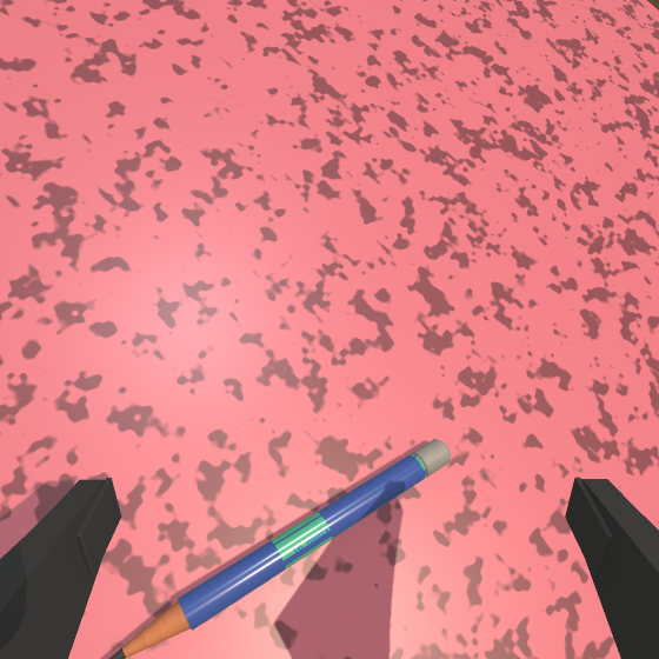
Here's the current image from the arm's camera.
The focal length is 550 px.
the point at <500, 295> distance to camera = 22.4 centimetres.
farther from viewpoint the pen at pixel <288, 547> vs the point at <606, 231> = The point at <606, 231>.
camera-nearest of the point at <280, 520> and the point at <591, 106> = The point at <280, 520>.
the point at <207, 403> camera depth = 17.5 centimetres.
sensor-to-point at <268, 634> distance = 15.4 centimetres.
